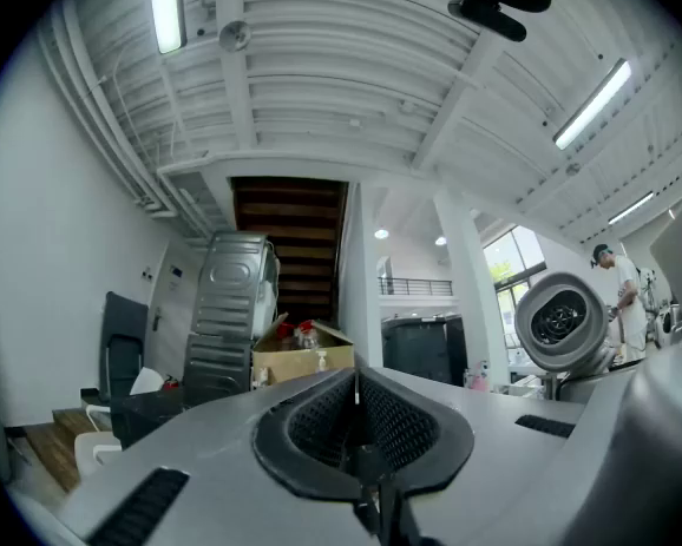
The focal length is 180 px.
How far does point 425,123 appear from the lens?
4.169ft

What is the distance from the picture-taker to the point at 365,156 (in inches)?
61.20

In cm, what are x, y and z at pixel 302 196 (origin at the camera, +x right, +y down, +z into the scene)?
(-43.4, -86.0, 191.3)

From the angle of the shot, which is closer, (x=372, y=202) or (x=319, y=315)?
(x=372, y=202)

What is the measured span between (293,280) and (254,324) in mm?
1460

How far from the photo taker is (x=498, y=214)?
1939 mm

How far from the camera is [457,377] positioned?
122.3 centimetres

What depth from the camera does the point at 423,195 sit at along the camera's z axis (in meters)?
1.830

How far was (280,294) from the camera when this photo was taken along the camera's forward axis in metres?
2.677

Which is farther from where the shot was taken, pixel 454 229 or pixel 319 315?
pixel 319 315

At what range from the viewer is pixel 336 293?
112.72 inches

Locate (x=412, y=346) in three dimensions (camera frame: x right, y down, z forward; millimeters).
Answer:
(560, 580, 1280)

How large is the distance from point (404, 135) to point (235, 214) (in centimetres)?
200.0

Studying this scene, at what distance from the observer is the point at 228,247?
1314 millimetres

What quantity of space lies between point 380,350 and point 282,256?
170.9cm

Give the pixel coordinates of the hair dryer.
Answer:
(561, 323)

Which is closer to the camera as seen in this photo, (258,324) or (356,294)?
(258,324)

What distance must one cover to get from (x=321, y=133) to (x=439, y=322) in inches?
79.93
